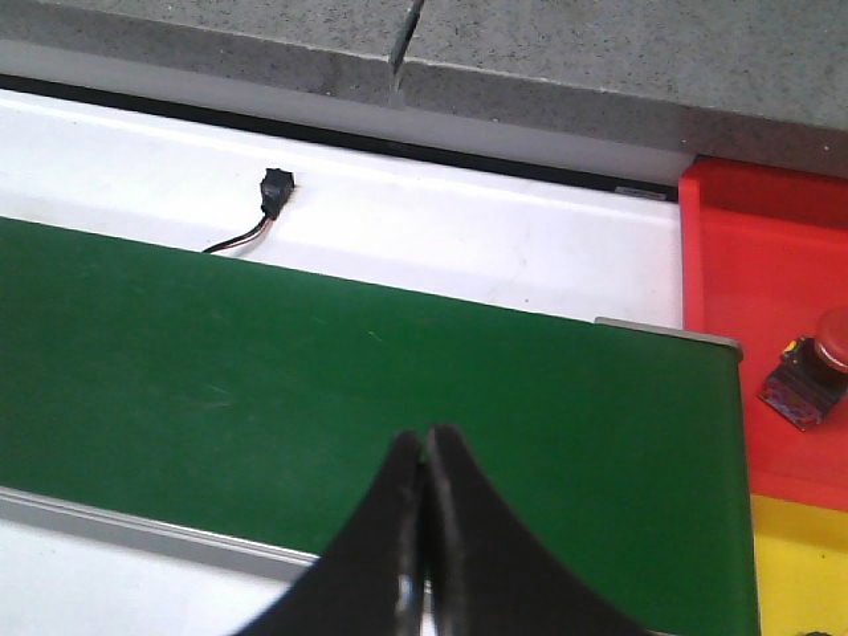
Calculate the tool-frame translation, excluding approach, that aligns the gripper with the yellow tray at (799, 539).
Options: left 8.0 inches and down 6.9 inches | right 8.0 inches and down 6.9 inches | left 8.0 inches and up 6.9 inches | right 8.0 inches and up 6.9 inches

right 8.0 inches and down 6.9 inches

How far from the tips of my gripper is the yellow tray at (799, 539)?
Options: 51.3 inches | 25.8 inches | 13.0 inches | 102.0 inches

13.0 inches

